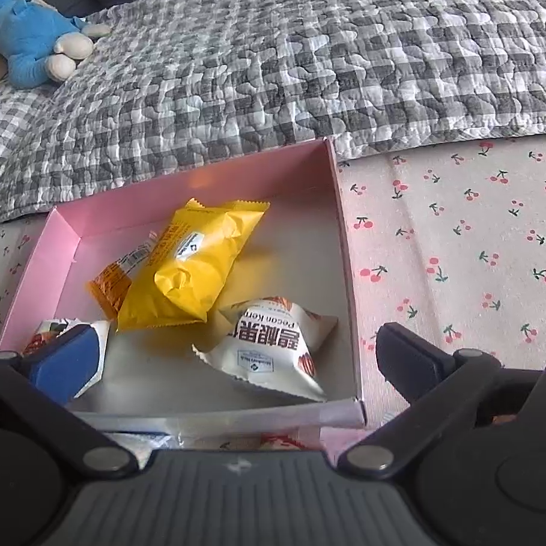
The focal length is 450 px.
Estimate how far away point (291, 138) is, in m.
0.364
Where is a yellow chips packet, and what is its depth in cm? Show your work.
Position in the image: (182, 278)
Endpoints: (156, 245), (224, 283)
Size in pixels = sqrt((224 - 156)^2 + (283 - 245)^2) = 78 px
Physical size ≈ 5.3 cm
Depth = focal length * physical size / size in pixels = 450 * 5.3 / 78 = 30.6 cm
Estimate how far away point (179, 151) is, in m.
0.402
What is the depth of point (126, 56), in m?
0.570
